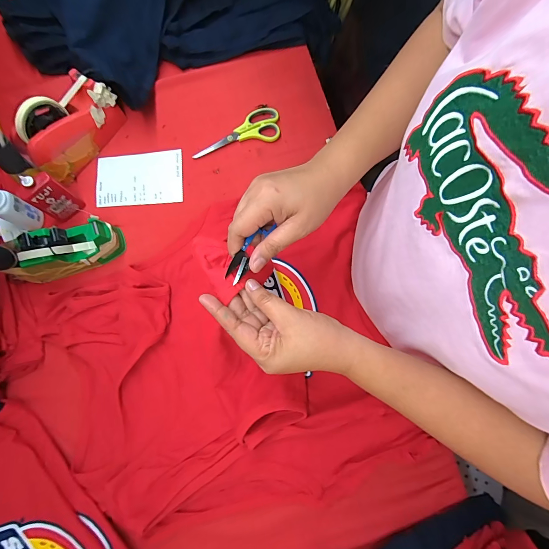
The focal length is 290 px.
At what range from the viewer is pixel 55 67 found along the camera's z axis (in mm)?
596

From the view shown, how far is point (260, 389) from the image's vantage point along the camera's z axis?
44.0 cm

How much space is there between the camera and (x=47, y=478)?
1.423 ft

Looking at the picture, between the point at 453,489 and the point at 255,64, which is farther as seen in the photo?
the point at 255,64

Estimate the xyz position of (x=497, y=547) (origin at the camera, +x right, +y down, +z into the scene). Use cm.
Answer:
(30.4, 37.3, 40.4)

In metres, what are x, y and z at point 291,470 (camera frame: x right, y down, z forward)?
(0.025, 0.309, 0.452)

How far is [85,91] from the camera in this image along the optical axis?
0.506 metres

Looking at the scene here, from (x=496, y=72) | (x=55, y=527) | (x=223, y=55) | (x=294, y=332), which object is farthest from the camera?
(x=223, y=55)

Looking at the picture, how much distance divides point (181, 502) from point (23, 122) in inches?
25.88

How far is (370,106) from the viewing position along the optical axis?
13.10 inches

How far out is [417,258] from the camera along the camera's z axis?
28.3 cm

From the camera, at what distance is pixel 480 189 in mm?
216

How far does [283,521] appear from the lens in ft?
1.468

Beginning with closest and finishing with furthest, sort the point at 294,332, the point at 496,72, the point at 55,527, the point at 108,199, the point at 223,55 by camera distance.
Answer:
the point at 496,72, the point at 294,332, the point at 55,527, the point at 108,199, the point at 223,55

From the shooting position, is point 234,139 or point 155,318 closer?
point 155,318

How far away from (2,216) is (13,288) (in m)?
0.127

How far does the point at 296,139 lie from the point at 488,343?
1.657 feet

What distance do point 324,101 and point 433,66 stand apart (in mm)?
328

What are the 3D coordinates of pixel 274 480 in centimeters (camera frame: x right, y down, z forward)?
(0.0, 32.5, 45.2)

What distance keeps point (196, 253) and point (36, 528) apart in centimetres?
48.8

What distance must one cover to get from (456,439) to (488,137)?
0.263 metres

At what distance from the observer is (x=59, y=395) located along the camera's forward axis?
0.482 metres

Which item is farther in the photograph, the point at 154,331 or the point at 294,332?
the point at 154,331
